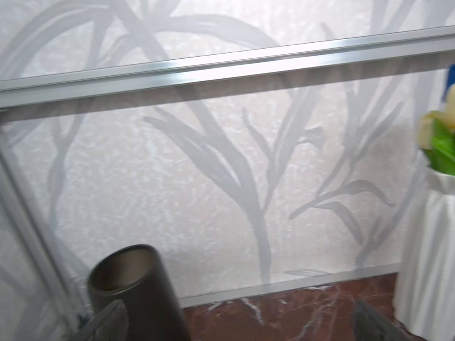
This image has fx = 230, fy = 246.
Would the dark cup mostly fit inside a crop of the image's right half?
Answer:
no
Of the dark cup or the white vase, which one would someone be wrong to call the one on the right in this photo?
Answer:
the dark cup
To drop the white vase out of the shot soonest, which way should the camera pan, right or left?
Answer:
left
